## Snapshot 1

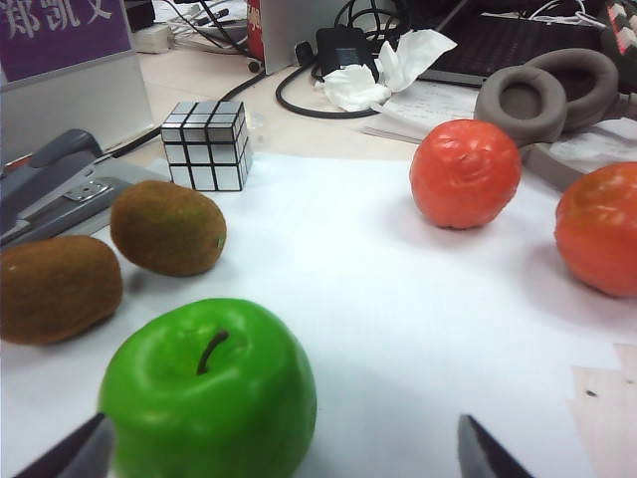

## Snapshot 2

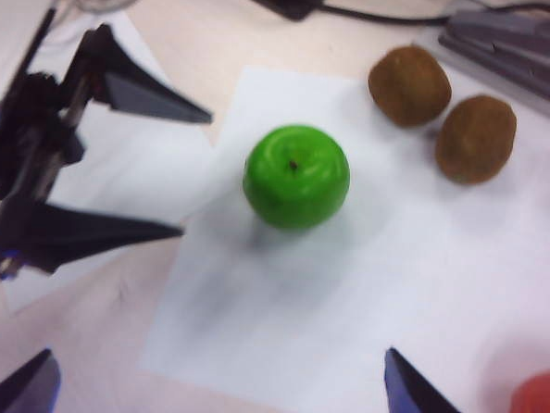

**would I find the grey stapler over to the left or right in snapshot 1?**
left

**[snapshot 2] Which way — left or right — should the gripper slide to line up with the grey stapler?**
right

